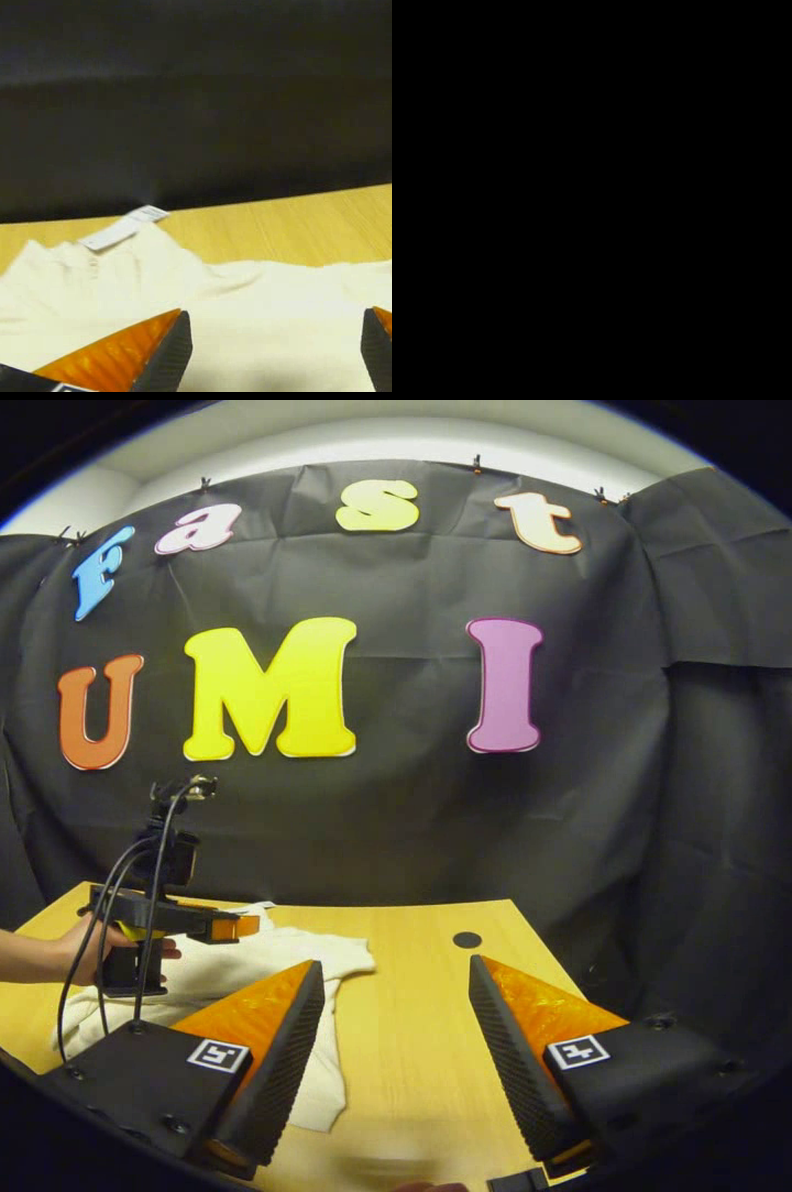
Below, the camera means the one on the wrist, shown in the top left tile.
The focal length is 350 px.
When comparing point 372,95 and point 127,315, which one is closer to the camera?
point 127,315

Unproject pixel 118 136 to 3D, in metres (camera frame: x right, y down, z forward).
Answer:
(-0.082, -0.068, 0.350)

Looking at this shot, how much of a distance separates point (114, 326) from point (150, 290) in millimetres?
53

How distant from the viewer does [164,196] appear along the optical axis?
1.345 feet

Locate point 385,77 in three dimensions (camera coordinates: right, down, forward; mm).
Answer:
(218, -162, 344)

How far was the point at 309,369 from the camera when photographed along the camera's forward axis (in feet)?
0.736

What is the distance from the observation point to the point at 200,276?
0.318m

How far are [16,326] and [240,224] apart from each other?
0.895ft

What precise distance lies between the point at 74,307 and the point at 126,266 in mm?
72

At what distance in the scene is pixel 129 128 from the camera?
0.347 meters

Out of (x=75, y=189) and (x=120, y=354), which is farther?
(x=75, y=189)

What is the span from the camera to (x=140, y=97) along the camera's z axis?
32.7cm

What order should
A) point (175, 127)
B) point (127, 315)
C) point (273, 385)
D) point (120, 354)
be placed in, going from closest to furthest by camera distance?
point (120, 354) < point (273, 385) < point (127, 315) < point (175, 127)

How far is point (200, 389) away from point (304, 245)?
0.207 meters

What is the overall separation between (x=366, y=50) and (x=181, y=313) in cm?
35.6

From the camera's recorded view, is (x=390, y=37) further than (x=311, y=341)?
Yes

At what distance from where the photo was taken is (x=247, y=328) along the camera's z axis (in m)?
0.266

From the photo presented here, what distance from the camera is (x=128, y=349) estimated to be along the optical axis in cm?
11.7

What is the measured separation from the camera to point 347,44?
1.034 ft

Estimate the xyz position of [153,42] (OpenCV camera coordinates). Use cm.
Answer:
(-4.7, -15.7, 29.3)

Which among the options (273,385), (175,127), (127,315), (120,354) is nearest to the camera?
(120,354)

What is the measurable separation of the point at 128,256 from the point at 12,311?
136 mm

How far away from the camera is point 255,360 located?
0.786ft
